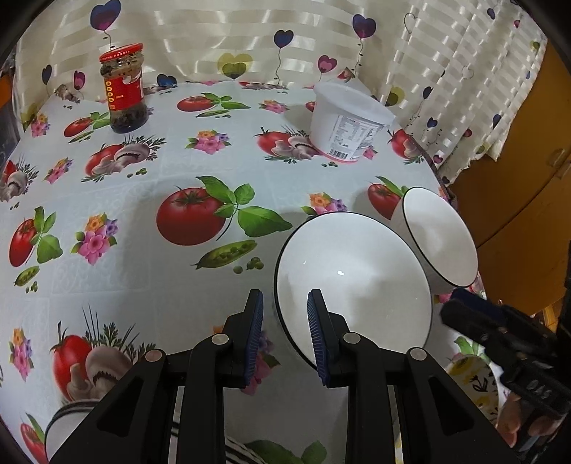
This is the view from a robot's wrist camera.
**Question:** I'd like the distance from the camera to pixel column 150, row 223. (Unit: m)
**Answer:** 0.183 m.

**Question:** Under 0.6 m from the camera, pixel column 343, row 116?
**Answer:** Yes.

**Question:** Estimate the true distance between pixel column 336, row 188 and pixel column 343, row 116. (Unit: m)
**Answer:** 0.093 m.

**Question:** Which is more close to camera, pixel column 265, row 240 or pixel column 194, row 115?
**Answer:** Pixel column 265, row 240.

**Question:** What's the depth of pixel column 352, row 202 in this frame in m?
**Answer:** 0.261 m.

**Question:** Taking depth into account, what's the distance between pixel column 265, row 240 and pixel column 194, row 115 in m?
**Answer:** 0.253 m.

**Question:** How far is pixel column 425, row 145 from me, looking through this camera in m?
**Answer:** 0.698 m.

